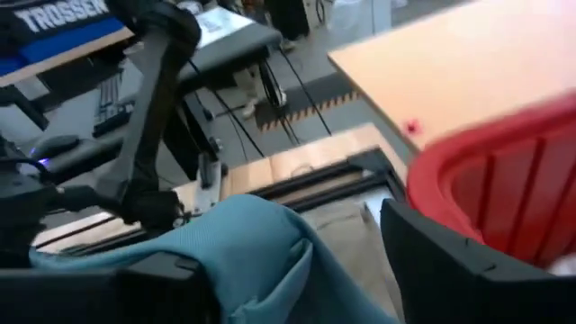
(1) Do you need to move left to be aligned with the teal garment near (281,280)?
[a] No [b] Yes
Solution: [b] Yes
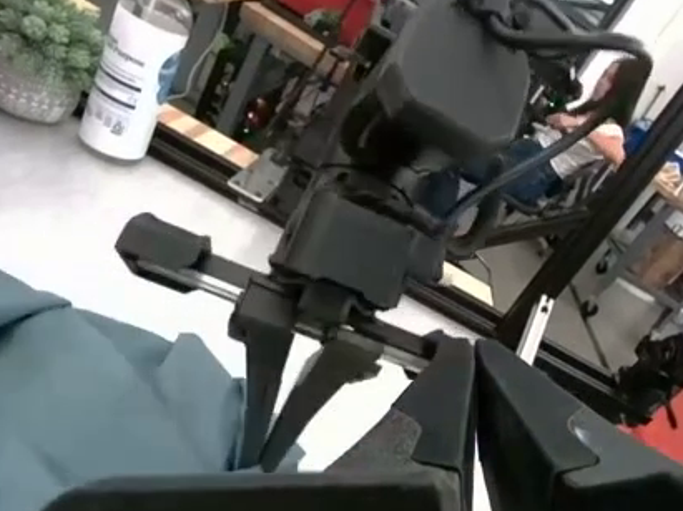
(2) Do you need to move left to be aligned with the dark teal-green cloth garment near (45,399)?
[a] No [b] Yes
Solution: [b] Yes
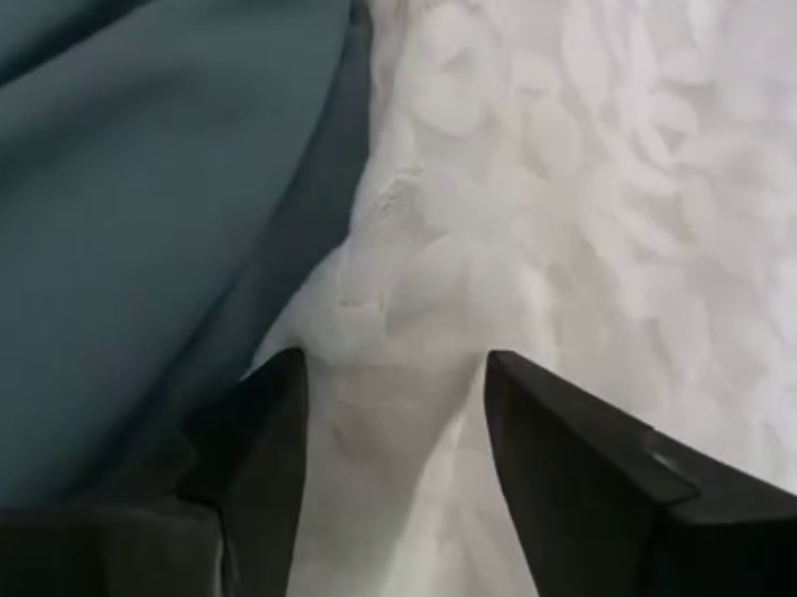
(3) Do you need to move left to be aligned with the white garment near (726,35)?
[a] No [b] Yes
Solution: [a] No
